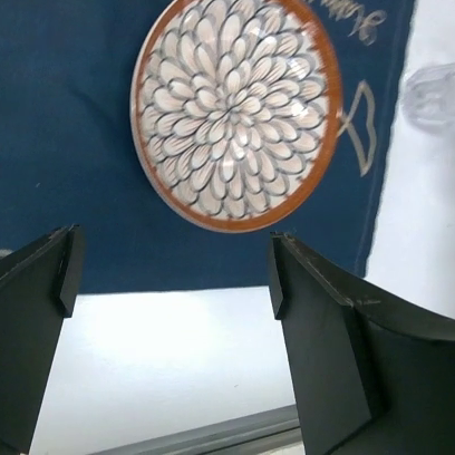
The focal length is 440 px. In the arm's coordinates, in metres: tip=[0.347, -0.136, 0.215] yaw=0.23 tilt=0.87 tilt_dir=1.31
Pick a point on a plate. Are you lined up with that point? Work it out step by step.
Plate: pixel (235, 95)
Going straight down, the gripper lands at: (49, 180)
Error right in the picture: about 0.159 m
Error up in the picture: about 0.069 m
Picture right, in the arm's axes = (cos(yaw), sin(yaw)) = (cos(0.23), sin(0.23)) = (0.974, 0.228)
Picture up, in the arm's axes = (-sin(yaw), cos(yaw)) = (-0.228, 0.974)
Move = error right * picture right + error up * picture up = 0.159 * (0.974, 0.228) + 0.069 * (-0.228, 0.974) = (0.139, 0.103) m
New position = tip + move = (0.347, -0.136) + (0.139, 0.103) = (0.486, -0.033) m
Distance to move = sqrt(0.139^2 + 0.103^2) = 0.173 m
Lined up (within 0.02 m)? 0.173 >= 0.02, so no
